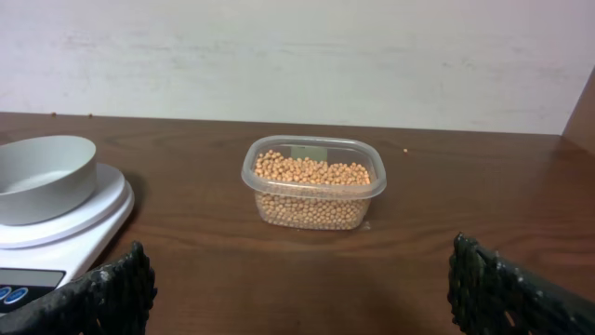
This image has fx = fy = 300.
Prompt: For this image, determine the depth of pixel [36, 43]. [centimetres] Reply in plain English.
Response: From the viewpoint of this photo, pixel [36, 43] is 55cm away.

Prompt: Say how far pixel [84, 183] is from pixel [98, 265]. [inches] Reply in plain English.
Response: Pixel [84, 183] and pixel [98, 265] are 3in apart.

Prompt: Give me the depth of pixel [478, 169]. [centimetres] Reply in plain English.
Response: The depth of pixel [478, 169] is 46cm.

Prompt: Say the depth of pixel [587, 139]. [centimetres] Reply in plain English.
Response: The depth of pixel [587, 139] is 56cm.

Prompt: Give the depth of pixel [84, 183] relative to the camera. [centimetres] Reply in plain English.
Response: From the viewpoint of this photo, pixel [84, 183] is 31cm away.

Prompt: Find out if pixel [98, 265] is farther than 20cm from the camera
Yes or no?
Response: Yes.

